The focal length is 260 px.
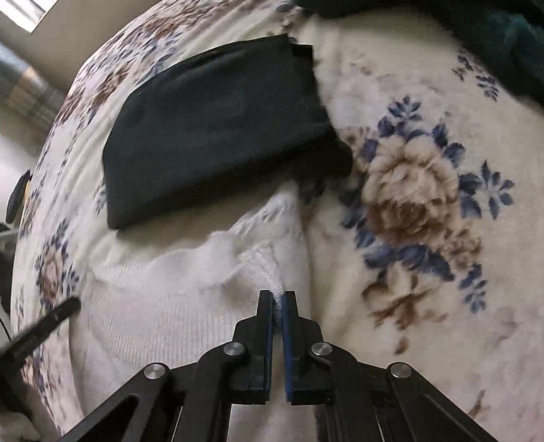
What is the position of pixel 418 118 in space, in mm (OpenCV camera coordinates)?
(170, -123, 241)

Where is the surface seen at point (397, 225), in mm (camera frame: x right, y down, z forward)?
(122, 3, 224)

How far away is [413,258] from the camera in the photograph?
0.686ft

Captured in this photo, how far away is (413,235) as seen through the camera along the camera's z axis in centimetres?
21.5

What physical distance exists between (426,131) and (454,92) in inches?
3.61

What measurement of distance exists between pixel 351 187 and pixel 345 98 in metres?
0.125

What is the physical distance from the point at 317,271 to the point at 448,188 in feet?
0.536

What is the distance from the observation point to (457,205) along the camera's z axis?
204mm

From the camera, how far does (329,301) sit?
21.9 cm

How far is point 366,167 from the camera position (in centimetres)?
25.1

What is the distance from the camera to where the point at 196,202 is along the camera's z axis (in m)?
0.289

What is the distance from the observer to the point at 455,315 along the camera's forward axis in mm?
173

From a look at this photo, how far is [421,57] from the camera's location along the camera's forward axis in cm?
25.8

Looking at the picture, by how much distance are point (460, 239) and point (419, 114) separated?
152 millimetres

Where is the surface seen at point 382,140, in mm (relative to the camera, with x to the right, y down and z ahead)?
(123, -91, 251)

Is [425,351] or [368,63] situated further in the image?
[368,63]

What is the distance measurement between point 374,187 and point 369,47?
0.769ft

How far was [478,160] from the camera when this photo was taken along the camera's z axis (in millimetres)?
202

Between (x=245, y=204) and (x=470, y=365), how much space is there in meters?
0.288

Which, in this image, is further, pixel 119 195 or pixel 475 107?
pixel 119 195

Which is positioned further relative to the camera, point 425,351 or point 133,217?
point 133,217
